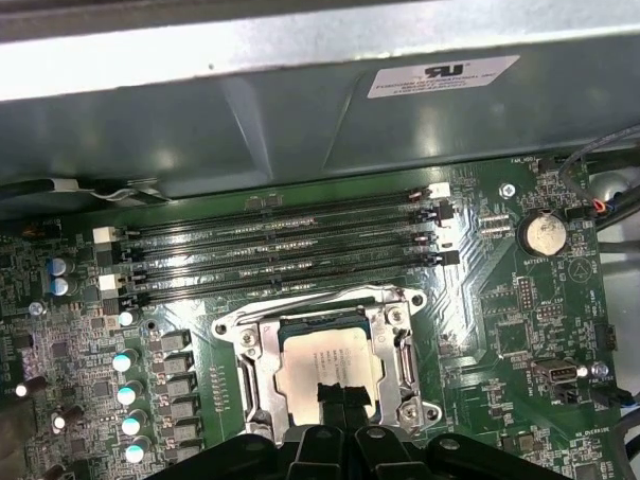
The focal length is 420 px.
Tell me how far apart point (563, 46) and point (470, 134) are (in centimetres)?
10.0

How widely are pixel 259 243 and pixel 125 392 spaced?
0.091 metres

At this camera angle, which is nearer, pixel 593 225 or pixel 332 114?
pixel 332 114

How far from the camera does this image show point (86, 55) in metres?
0.050

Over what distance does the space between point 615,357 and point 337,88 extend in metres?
0.225

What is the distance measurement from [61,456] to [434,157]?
0.728 feet

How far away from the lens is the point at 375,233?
0.664 feet

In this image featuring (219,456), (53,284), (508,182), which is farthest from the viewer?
(508,182)

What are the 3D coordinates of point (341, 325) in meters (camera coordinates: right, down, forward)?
(0.010, 0.040, 0.196)

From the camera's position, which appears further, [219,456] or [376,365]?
[376,365]

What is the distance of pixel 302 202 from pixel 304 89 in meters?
0.112

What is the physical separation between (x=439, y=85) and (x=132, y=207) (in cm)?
15.4

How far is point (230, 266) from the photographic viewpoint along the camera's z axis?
199 mm

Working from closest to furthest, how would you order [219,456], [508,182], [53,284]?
[219,456] → [53,284] → [508,182]

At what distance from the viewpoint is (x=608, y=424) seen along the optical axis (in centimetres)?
21.1

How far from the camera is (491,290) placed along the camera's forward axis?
208 mm

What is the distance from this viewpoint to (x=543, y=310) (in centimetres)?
20.9

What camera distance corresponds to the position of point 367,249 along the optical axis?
0.664 ft

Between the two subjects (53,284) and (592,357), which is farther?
(592,357)

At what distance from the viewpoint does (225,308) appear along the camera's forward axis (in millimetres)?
199

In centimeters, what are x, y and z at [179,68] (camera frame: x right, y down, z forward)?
(-1.7, -2.1, 5.1)

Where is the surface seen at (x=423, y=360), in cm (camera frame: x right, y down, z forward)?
(5.1, 5.9, 20.5)

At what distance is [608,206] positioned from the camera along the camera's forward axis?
0.222 meters
